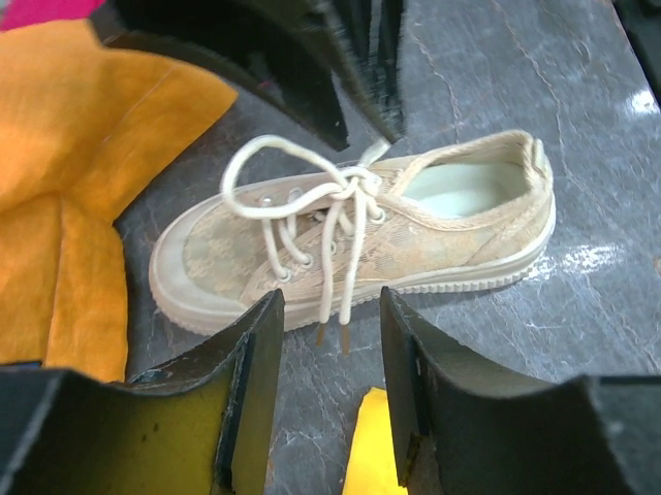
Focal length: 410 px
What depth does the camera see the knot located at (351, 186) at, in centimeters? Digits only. 20.1
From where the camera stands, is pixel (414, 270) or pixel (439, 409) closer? pixel (439, 409)
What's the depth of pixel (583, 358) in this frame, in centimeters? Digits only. 24.0
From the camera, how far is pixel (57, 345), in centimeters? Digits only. 22.8
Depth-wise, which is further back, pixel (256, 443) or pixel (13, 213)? pixel (13, 213)
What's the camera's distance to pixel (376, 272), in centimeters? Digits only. 21.4
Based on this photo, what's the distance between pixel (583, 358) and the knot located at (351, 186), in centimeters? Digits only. 17.5
